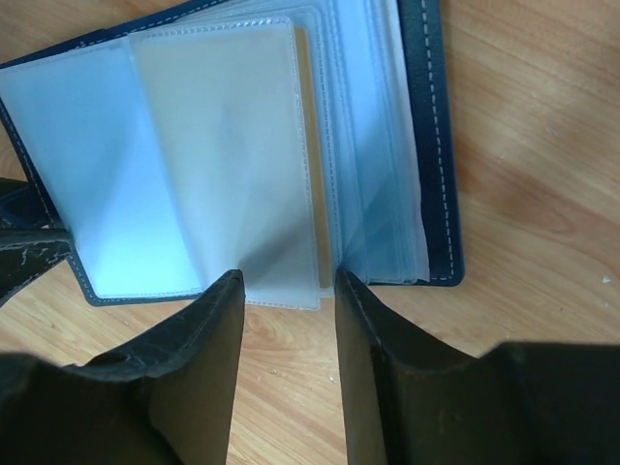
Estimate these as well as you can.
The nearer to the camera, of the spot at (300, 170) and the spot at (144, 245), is the spot at (300, 170).
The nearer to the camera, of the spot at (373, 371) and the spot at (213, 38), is the spot at (373, 371).
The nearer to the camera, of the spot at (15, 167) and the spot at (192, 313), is the spot at (192, 313).
